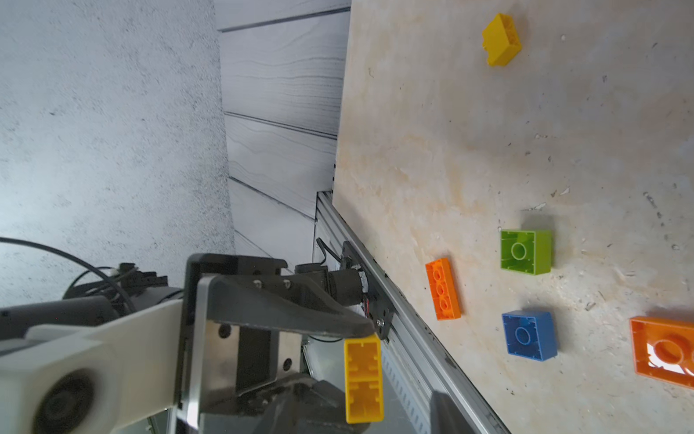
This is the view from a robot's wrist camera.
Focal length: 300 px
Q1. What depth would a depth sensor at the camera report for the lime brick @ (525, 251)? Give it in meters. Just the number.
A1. 0.226

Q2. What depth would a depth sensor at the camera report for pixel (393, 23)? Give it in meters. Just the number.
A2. 0.425

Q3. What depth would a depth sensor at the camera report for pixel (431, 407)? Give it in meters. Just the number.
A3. 0.085

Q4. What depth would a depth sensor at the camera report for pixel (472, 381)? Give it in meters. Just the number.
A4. 0.307

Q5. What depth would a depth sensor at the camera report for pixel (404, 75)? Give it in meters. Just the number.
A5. 0.405

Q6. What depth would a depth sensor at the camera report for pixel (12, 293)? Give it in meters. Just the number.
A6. 0.609

